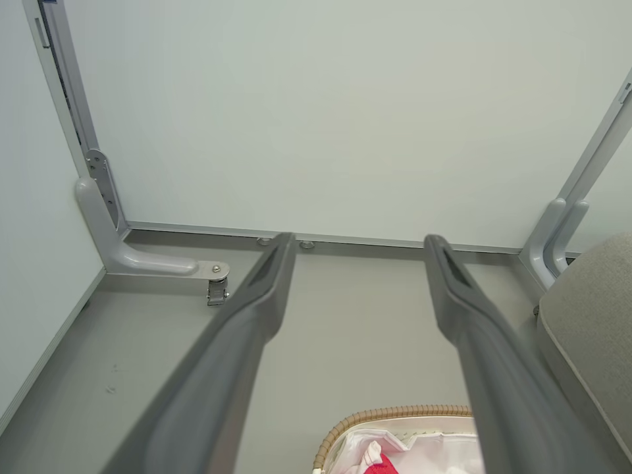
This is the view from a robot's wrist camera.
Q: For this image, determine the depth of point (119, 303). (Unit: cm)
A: 69.3 centimeters.
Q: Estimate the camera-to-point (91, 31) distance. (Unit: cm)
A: 54.5 centimeters.
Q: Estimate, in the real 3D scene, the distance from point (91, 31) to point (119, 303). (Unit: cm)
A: 49.8 centimeters.
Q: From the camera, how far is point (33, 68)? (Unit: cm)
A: 44.4 centimeters.
